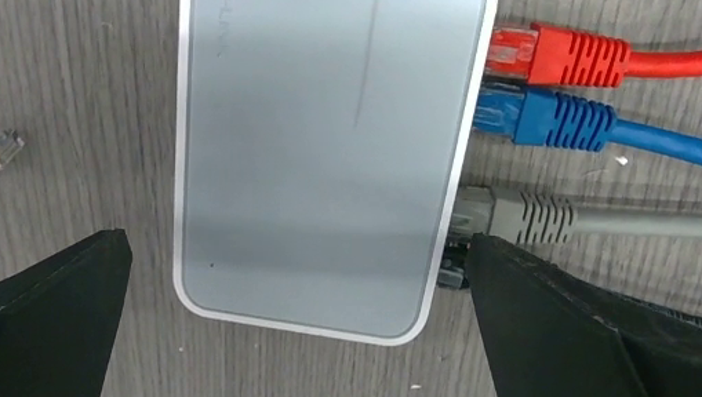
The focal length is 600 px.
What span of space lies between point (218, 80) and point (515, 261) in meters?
0.076

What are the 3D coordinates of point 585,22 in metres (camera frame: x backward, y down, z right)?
(-0.150, -0.044, 0.058)

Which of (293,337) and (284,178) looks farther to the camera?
(293,337)

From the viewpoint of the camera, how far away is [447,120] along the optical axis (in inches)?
5.43

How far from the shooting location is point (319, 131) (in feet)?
0.460

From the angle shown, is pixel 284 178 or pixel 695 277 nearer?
pixel 284 178

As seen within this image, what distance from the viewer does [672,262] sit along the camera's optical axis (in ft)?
0.581

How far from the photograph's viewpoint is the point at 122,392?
20.8 centimetres

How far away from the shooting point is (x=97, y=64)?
158 mm

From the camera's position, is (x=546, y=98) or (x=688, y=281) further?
(x=688, y=281)

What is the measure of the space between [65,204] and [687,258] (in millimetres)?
183

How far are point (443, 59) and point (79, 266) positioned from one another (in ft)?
0.288

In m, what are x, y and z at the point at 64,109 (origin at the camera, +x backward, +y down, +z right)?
(-0.164, -0.026, -0.083)

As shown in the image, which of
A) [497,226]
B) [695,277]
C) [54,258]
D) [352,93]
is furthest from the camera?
[695,277]

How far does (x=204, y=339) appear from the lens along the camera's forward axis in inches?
7.72

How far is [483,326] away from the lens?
141mm

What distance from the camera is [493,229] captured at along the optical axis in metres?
0.156

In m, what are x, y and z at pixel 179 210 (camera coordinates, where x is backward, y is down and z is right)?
(-0.151, 0.003, -0.044)

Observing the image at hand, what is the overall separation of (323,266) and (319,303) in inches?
0.46

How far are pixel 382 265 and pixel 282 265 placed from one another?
0.086ft

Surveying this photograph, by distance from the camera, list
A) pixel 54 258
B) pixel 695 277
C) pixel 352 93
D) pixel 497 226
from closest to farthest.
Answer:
pixel 54 258 → pixel 352 93 → pixel 497 226 → pixel 695 277

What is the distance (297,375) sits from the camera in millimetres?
200

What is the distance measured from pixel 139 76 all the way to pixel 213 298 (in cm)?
6.4
